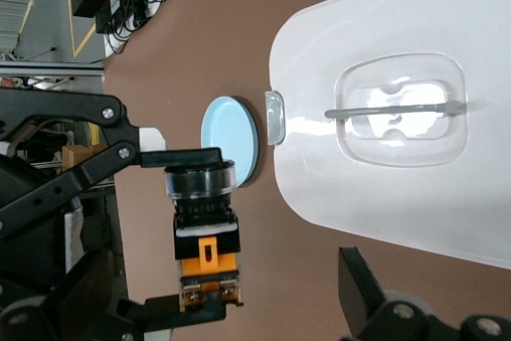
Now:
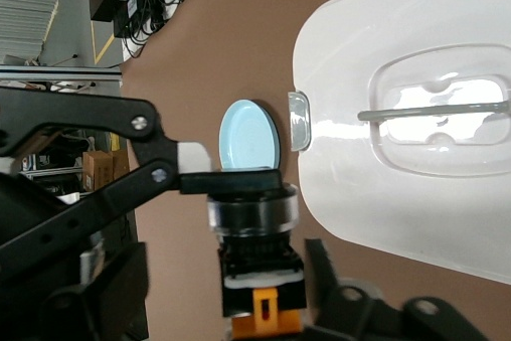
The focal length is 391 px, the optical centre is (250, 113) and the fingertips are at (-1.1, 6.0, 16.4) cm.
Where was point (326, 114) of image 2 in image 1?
[298, 111]
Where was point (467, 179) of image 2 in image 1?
[415, 168]
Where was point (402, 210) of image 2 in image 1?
[362, 196]
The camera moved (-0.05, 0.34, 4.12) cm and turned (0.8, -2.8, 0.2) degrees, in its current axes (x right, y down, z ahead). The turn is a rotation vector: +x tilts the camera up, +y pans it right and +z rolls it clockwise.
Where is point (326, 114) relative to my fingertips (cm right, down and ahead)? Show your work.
Same point in image 1: (298, 111)
Lens distortion: small
Without the rotation = (298, 111) rotated by (-0.8, 2.8, -0.2) degrees = (318, 116)
Shift in x = 318 - 326 = -8 px, too small to triangulate
Estimated depth ≈ 37.7 cm
Right of the camera = (x - centre x) × depth / focal length = (326 - 250) × 37.7 / 391 = 7.3 cm
Down from the camera = (y - centre y) × depth / focal length = (114 - 113) × 37.7 / 391 = 0.1 cm
Offset = (right, down, depth) - fingertips = (7.3, 0.1, 37.7) - (-1.1, 6.0, 16.4) = (8.4, -5.9, 21.3) cm
Between the fingers? no
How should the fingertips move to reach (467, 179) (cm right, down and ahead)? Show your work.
Same point in image 1: (415, 168)
Lens distortion: small
Without the rotation = (415, 168) rotated by (-0.8, 2.8, -0.2) degrees = (439, 174)
Shift in x = 439 - 467 = -28 px
Pixels from centre = 439 - 250 = 189 px
Depth = (focal length × move right - pixels from centre × move ahead) / shift = (391 × (-0.05) - 189 × 4.12) / (-28) = (-19.55 - 778.68) / (-28) = -798.23 / (-28) = 28.5 cm
Right of the camera ≈ 16.0 cm
Down from the camera ≈ 4.9 cm
Offset = (right, down, depth) - fingertips = (16.0, 4.9, 28.5) - (-1.1, 6.0, 16.4) = (17.1, -1.1, 12.1) cm
Between the fingers? no
